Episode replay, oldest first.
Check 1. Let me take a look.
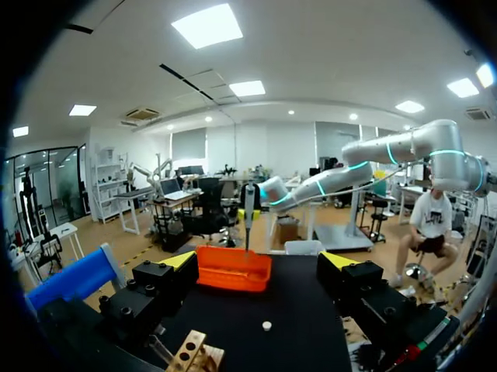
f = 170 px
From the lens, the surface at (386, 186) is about one hundred seventy-nine centimetres away.
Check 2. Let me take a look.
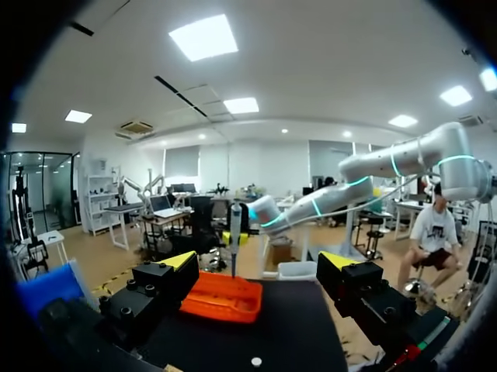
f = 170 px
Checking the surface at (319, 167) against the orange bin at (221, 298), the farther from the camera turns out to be the surface at (319, 167).
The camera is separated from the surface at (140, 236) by two hundred ninety-one centimetres.
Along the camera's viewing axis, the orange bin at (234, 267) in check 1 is sixty-one centimetres out.
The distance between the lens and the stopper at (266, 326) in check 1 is thirty-two centimetres.
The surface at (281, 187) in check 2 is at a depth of five hundred eight centimetres.
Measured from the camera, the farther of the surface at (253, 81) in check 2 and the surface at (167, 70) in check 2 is the surface at (253, 81) in check 2.
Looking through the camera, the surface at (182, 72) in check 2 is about one hundred fifty-four centimetres away.
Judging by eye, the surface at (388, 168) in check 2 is thirty-seven centimetres from the camera.
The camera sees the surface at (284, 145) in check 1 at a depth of four hundred ninety-seven centimetres.
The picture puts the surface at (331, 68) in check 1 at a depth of one hundred seventy-one centimetres.
